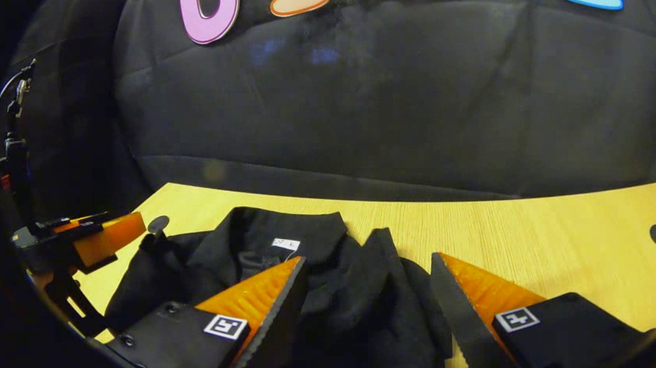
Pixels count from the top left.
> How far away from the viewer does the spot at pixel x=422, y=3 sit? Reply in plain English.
Looks like 0.272 m.
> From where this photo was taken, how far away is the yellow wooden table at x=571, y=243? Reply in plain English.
I'd say 0.189 m.
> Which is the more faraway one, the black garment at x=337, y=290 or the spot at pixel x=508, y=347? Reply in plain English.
Looks like the black garment at x=337, y=290.
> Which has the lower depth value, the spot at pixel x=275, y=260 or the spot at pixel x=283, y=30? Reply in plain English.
Looks like the spot at pixel x=275, y=260.
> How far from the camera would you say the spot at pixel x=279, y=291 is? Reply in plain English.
It's about 0.107 m away.
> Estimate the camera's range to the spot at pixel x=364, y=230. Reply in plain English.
0.316 m, roughly.
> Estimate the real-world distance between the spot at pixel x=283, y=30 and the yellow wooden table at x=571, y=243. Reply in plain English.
It's about 0.577 m.
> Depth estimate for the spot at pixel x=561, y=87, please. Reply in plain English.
The camera is 0.238 m from the spot at pixel x=561, y=87.
